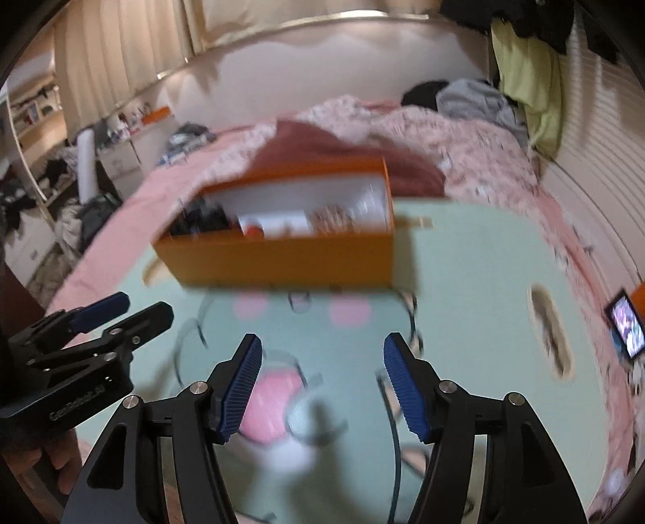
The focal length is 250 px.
As for the spot at pixel (368,386) and the spot at pixel (179,158), the farther away is the spot at pixel (179,158).
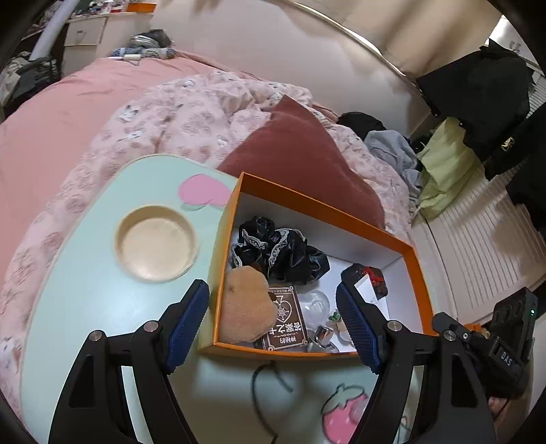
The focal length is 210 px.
As for the spot at pixel (335,136) and the spot at pixel (320,81), the farther away is the spot at pixel (320,81).
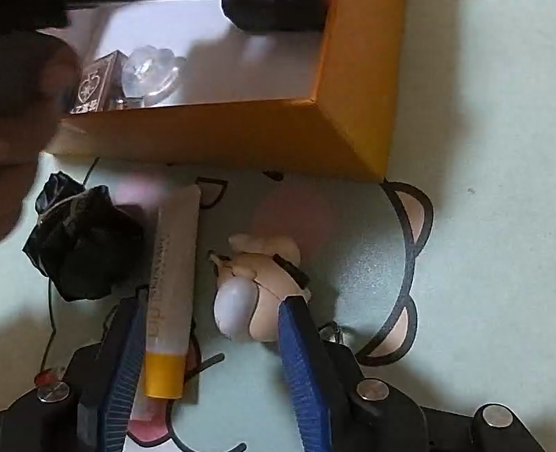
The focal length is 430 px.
As for the spot at pixel (4,289) and the spot at pixel (432,282), the farther away is the spot at pixel (4,289).
